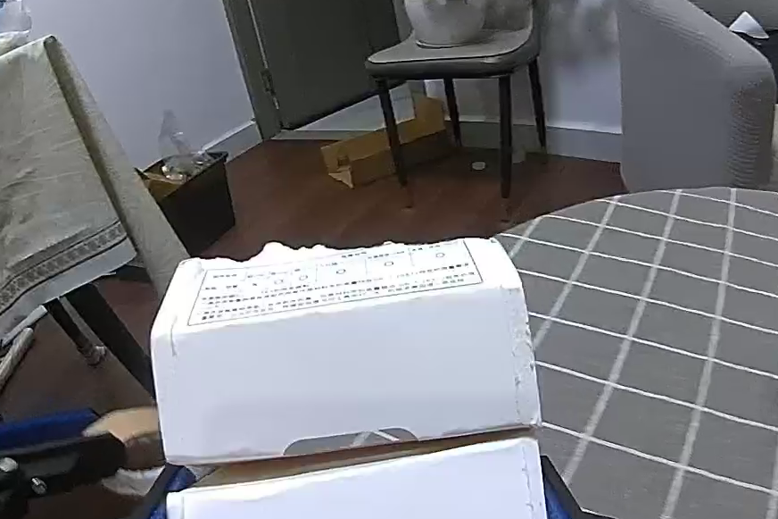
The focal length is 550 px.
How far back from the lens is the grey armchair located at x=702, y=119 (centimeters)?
Approximately 72.3 centimeters
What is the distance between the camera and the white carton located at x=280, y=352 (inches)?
Approximately 4.0 inches
